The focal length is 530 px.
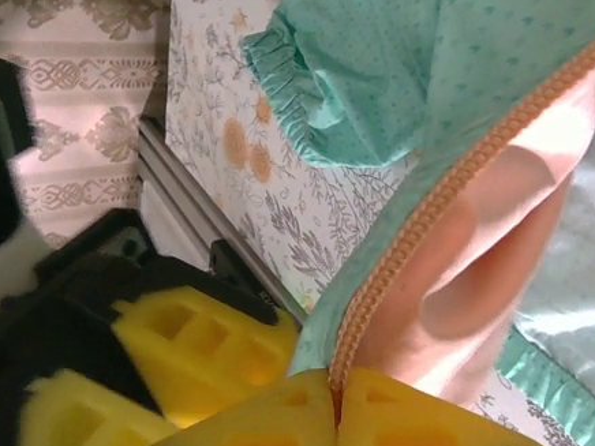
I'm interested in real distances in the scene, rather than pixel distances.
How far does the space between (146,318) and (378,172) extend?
17.1 cm

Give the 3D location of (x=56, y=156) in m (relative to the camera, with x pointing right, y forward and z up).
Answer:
(-0.257, 0.581, 0.072)

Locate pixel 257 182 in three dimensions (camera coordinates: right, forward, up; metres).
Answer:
(-0.029, 0.393, 0.030)

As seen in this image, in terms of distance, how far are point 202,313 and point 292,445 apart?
71 millimetres

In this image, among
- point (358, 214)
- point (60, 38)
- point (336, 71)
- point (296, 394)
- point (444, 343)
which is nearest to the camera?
point (296, 394)

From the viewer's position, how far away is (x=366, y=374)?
8.6 centimetres

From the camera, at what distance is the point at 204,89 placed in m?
0.442

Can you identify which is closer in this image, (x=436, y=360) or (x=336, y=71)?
(x=436, y=360)

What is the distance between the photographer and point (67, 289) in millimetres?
142

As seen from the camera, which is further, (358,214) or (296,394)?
(358,214)

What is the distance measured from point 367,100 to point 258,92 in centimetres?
12.6

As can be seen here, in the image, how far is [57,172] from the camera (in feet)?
1.942

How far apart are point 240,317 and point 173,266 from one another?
27 mm

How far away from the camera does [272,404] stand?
7.8 cm

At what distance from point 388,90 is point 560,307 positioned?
125 millimetres

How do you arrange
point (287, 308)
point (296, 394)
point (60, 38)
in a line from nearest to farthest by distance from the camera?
point (296, 394) → point (287, 308) → point (60, 38)

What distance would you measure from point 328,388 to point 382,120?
0.192 meters

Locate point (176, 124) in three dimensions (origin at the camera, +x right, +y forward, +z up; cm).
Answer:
(-11.4, 50.8, 9.3)

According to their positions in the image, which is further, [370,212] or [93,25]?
[93,25]

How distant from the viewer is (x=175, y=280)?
0.144 metres

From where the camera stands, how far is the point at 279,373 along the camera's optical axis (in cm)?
12.8

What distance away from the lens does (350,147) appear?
0.274m

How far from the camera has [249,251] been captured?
430 mm
